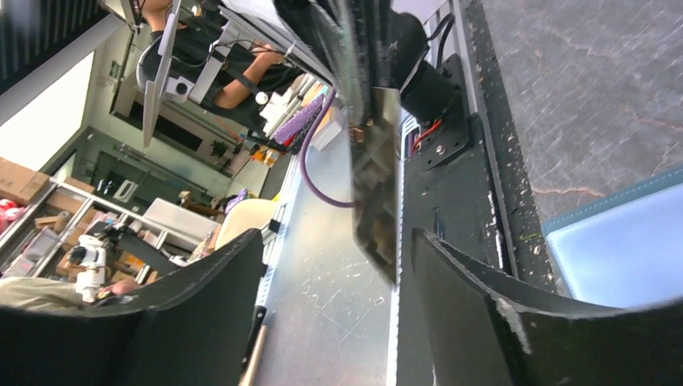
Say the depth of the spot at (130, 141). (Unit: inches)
186.1 inches.

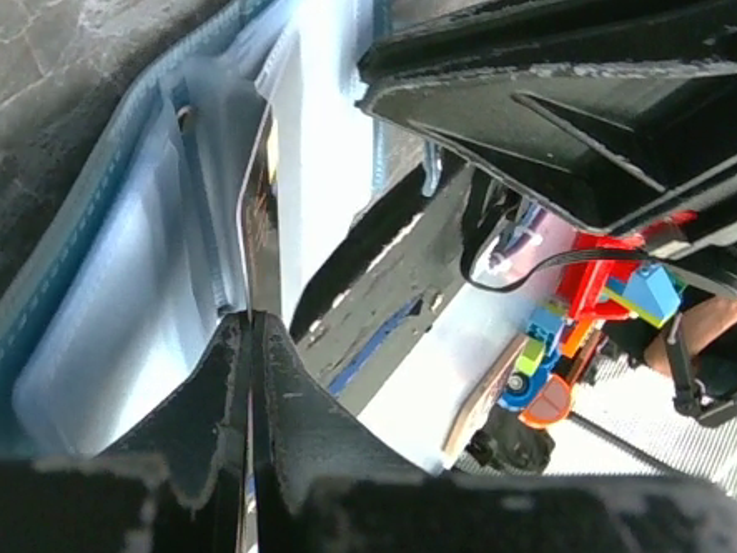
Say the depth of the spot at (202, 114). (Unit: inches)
5.3 inches.

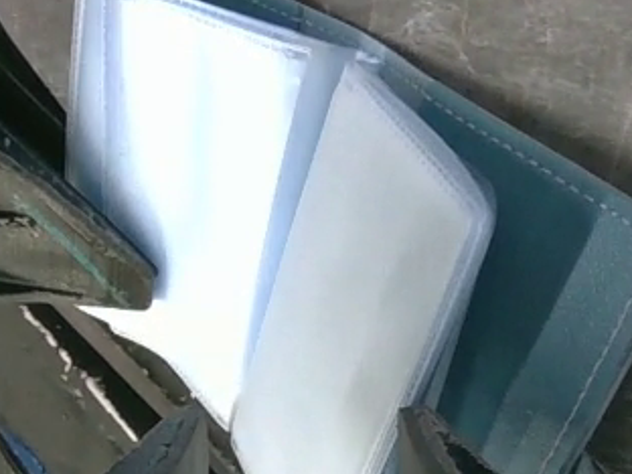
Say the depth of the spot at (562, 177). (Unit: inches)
6.0 inches.

